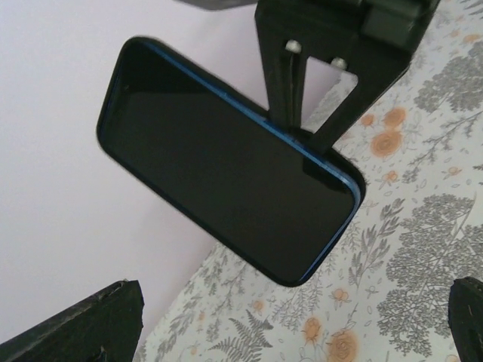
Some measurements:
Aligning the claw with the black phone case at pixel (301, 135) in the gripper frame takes 0.4 cm right and 2.2 cm up.
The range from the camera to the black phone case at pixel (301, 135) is 16.4 cm.
